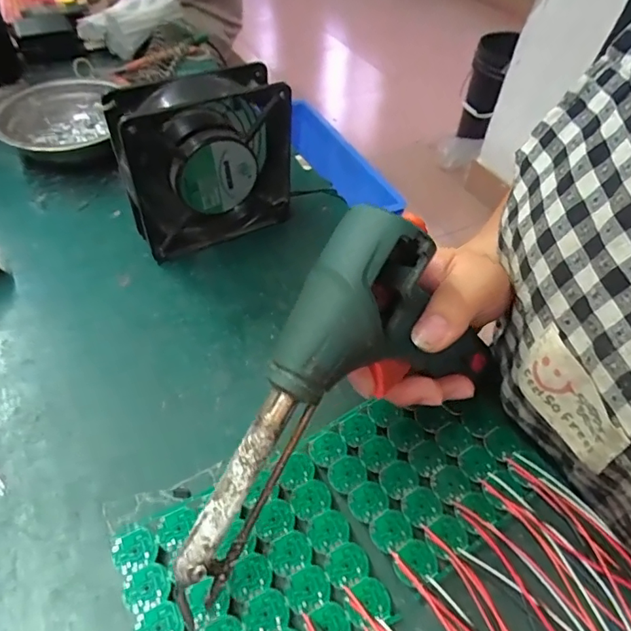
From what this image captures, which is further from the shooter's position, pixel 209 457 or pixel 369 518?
pixel 209 457

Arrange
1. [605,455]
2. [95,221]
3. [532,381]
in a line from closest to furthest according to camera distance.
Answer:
[605,455]
[532,381]
[95,221]

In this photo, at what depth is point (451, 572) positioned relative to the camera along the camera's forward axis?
24.4 centimetres

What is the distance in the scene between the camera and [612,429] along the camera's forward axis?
0.192m

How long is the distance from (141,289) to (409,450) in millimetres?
218

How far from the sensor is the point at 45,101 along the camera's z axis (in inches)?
19.29

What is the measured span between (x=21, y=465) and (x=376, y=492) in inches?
7.66

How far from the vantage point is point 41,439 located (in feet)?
0.923

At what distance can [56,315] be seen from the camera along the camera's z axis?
339 millimetres

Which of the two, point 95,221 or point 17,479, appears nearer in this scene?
point 17,479

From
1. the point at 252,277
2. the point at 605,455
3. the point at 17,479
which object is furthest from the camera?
the point at 252,277

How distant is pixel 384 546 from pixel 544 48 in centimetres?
161.4

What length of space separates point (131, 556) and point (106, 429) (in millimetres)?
79

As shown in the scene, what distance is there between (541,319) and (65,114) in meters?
0.499

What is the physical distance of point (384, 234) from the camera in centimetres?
19.7

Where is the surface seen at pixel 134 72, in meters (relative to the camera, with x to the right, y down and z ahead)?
(-0.216, -0.290, 0.587)

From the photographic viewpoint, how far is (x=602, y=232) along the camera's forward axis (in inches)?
8.10

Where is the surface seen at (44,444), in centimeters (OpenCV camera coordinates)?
(-15.4, 7.3, 27.9)

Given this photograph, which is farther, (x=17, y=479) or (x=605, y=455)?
(x=17, y=479)

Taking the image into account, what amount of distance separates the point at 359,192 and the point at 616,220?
104.2 centimetres

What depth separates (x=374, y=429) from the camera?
0.947 ft

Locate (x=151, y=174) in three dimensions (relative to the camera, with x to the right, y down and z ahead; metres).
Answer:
(-0.114, -0.098, 0.341)

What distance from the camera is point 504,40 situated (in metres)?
1.656
